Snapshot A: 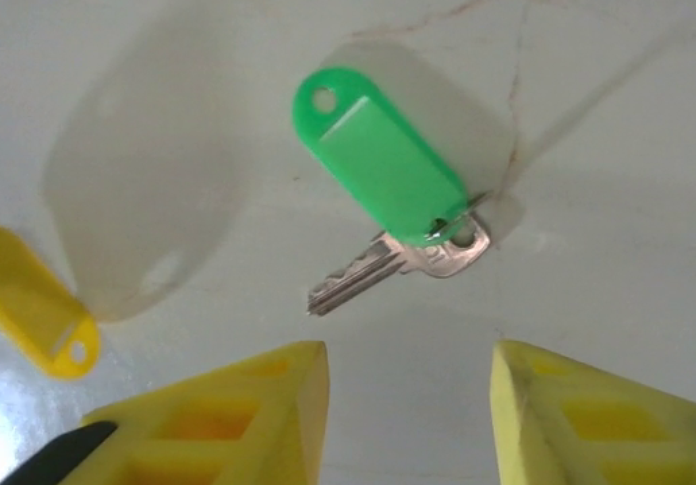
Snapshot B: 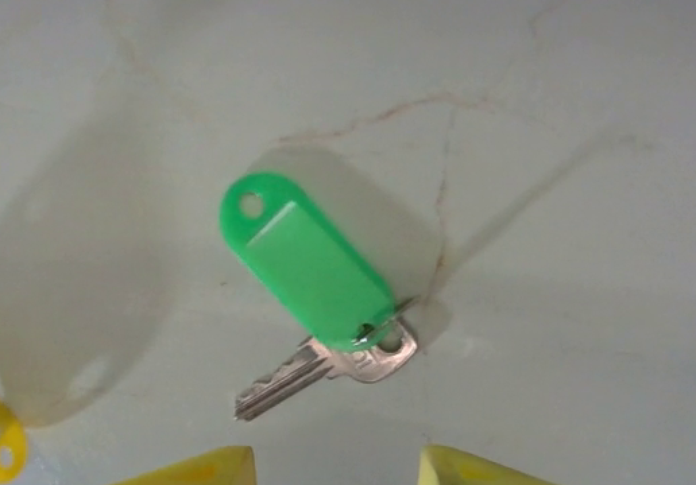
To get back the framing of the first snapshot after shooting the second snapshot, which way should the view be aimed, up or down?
Down.
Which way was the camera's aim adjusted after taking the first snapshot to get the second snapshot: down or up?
Up.
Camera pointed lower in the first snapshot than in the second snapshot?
Yes.
